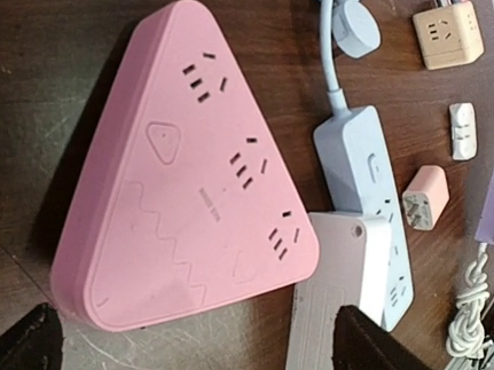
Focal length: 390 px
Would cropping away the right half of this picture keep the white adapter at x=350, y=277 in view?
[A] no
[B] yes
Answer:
A
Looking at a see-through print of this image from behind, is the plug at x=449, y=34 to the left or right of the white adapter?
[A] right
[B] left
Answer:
B
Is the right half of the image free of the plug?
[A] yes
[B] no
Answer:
B
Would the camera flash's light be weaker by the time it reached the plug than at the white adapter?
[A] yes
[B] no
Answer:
A
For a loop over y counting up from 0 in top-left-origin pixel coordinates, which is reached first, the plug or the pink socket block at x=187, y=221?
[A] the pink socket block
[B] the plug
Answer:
B
